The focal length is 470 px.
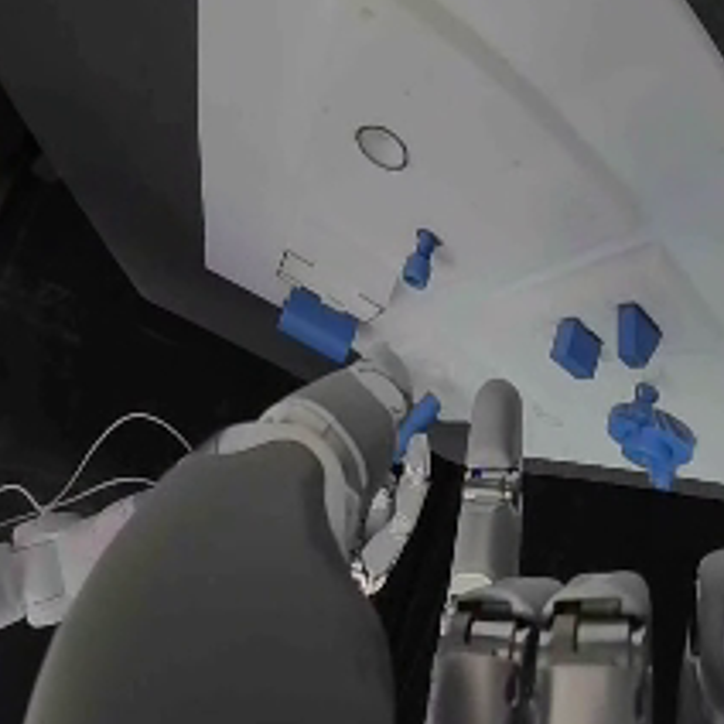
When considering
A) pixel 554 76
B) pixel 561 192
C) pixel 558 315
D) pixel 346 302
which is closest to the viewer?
pixel 554 76

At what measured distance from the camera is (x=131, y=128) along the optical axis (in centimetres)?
26.0

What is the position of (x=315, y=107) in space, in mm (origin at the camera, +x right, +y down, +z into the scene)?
(-18, -79, 174)

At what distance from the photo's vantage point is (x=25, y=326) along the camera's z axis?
4.602 feet

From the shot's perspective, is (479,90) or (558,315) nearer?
(479,90)

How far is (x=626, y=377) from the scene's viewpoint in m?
0.228

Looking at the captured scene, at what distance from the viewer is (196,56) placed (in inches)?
7.41

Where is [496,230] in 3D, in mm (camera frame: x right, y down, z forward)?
(53, -44, 183)

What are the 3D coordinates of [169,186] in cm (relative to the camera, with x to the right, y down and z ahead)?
(-13.2, -10.3, 31.2)

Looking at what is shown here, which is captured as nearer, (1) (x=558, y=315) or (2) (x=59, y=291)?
(1) (x=558, y=315)

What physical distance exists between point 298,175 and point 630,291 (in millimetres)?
151

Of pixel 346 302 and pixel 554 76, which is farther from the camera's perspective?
pixel 346 302

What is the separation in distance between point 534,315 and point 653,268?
0.075 meters

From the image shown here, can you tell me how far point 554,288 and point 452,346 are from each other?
0.121m

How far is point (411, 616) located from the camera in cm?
116.8

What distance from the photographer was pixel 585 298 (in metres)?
0.187

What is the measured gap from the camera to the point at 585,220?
0.505ft

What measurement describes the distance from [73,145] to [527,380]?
0.348m

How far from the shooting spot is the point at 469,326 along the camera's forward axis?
0.893ft

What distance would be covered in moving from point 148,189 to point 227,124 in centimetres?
15.3

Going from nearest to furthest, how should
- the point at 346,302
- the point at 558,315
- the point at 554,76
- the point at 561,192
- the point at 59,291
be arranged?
the point at 554,76 → the point at 561,192 → the point at 558,315 → the point at 346,302 → the point at 59,291

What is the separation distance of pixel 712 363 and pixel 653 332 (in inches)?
1.64

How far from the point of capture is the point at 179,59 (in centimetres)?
19.4
